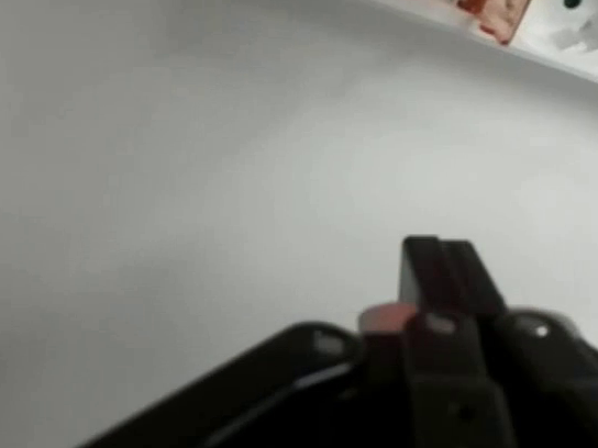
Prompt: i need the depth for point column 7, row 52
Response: Approx. 11.2 in.

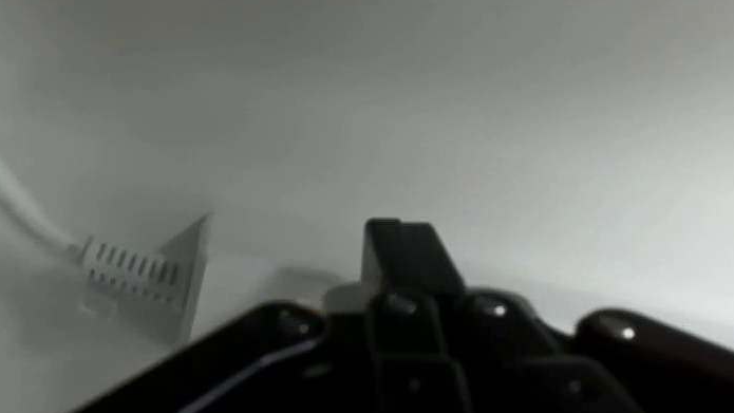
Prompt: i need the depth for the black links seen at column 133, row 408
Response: Approx. 3.8 in.

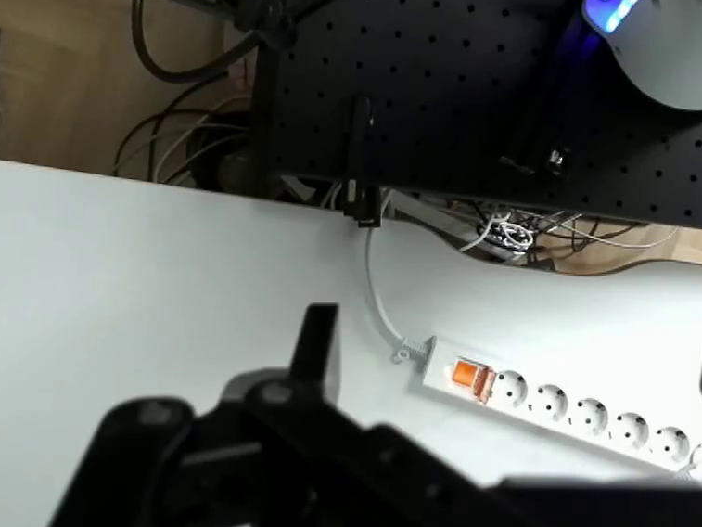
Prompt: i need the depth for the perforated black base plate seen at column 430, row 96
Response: Approx. 22.9 in.

